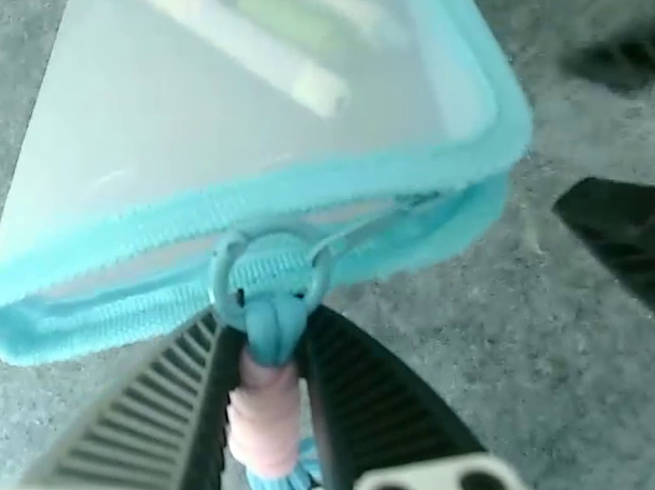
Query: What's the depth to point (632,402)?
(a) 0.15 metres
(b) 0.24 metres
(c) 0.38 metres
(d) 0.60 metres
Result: b
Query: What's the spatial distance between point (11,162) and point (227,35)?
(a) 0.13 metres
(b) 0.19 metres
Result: a
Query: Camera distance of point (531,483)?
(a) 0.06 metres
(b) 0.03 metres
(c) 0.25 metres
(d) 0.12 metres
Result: c
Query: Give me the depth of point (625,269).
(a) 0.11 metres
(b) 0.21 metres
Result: a
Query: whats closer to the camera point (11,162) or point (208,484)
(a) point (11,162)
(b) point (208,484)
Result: b
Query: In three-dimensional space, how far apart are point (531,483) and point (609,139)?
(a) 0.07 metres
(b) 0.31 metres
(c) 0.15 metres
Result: c
